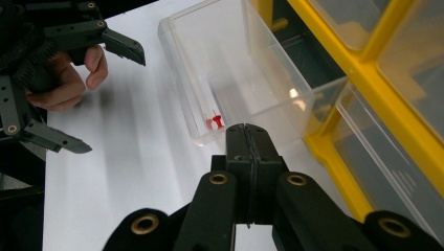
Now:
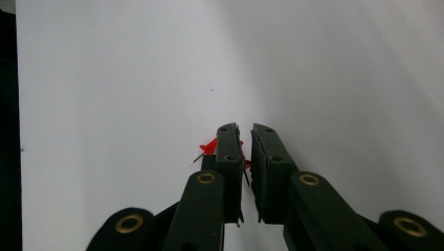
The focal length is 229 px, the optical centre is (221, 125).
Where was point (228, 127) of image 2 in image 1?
on the gripper
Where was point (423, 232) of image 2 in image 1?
on the gripper
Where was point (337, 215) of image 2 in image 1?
on the gripper
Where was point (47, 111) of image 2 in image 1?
out of view
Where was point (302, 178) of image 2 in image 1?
on the gripper
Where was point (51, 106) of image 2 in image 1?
out of view
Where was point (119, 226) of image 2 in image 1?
on the gripper
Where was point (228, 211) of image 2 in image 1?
on the gripper
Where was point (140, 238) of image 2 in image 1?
on the gripper
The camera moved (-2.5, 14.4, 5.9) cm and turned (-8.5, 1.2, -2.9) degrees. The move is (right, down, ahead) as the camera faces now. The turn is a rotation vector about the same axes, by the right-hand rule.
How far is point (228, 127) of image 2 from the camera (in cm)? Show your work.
Match in image 1: it moves with the camera, so can't triangulate
Depth ≈ 10.6 cm
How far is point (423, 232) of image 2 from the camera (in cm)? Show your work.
Match in image 1: it moves with the camera, so can't triangulate
Depth ≈ 4.9 cm
